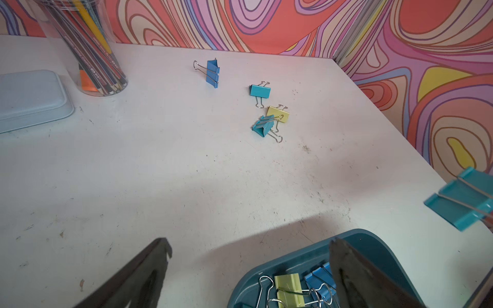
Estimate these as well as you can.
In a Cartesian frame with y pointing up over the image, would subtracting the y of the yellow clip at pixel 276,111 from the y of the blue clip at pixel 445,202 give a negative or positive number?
negative

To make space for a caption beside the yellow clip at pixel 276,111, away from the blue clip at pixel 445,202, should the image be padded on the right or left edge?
left

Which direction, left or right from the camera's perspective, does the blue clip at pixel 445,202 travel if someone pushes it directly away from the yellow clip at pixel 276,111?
right

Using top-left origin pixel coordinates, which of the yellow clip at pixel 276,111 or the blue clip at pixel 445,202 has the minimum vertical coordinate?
the yellow clip

